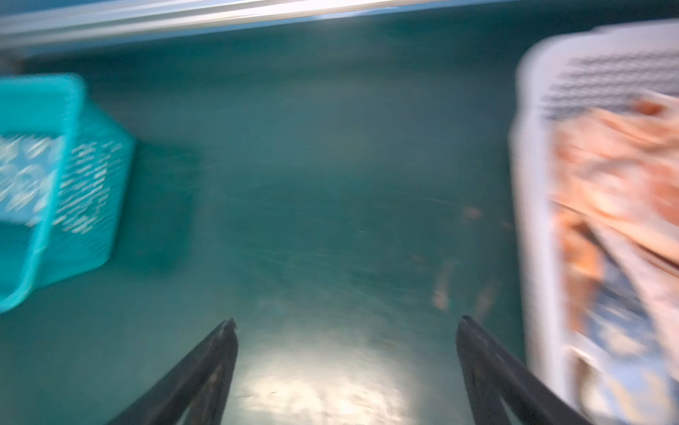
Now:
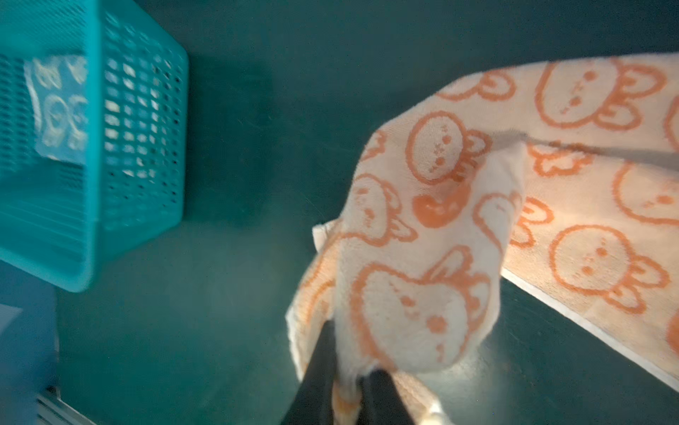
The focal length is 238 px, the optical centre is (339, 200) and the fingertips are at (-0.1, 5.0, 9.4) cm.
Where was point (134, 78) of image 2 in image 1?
[85, 158]
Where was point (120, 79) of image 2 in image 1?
[74, 159]
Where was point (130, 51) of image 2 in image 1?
[86, 139]
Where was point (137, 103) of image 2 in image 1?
[83, 176]
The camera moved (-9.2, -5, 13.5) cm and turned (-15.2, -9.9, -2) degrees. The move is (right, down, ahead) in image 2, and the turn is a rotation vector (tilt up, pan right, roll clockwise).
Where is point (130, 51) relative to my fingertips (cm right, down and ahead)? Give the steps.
In image 1: (86, 139)
Lens distortion: small, but non-square pixels can throw off triangulation
Estimated depth ≈ 19.7 cm
Right of the camera ≈ -17.4 cm
Down from the camera ≈ -11.6 cm
Offset = (right, down, depth) - fingertips = (-17.4, -11.6, 19.7) - (-0.1, 5.0, 9.4) = (-17.3, -16.6, 10.3) cm
Between the fingers? no
